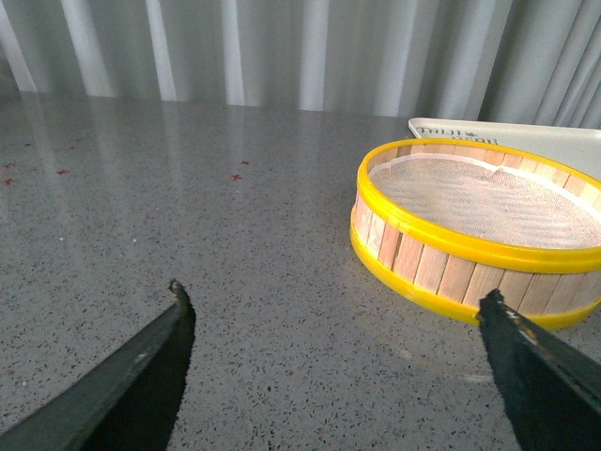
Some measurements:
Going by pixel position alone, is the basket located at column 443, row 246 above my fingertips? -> Yes
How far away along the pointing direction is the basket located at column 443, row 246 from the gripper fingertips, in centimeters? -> Roughly 13.1 cm
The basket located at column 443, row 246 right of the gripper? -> Yes
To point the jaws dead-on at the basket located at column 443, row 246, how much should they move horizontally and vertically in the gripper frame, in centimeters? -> Right: 8.6 cm and down: 6.3 cm
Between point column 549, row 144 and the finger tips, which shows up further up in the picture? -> Point column 549, row 144
